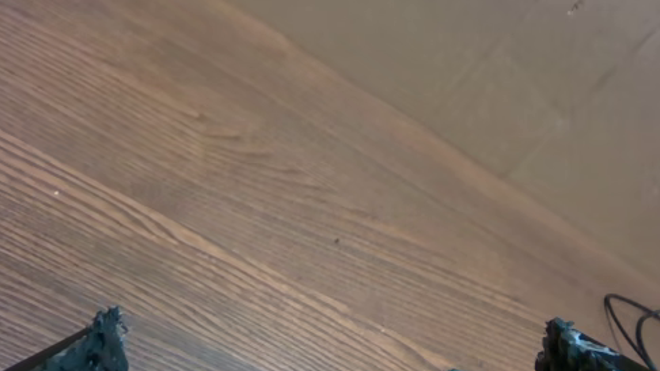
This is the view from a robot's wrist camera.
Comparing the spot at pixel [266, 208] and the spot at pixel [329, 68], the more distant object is the spot at pixel [329, 68].
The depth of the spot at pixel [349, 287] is 13.3 inches.
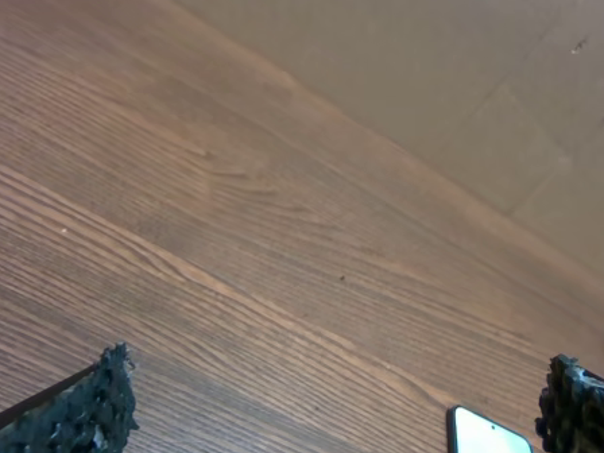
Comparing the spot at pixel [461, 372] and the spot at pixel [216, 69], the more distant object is the spot at pixel [216, 69].
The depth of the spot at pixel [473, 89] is 21.9 inches.
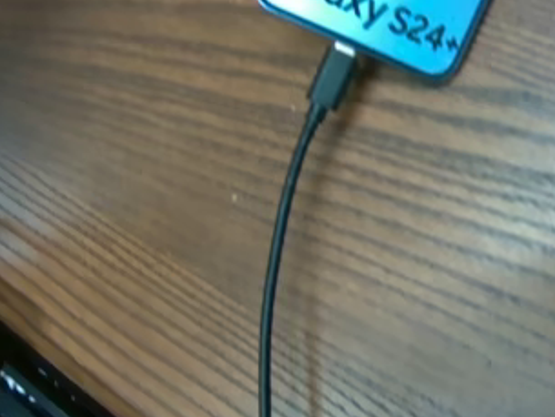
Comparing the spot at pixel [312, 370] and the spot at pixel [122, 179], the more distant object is the spot at pixel [122, 179].
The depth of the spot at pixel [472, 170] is 8.1 inches.
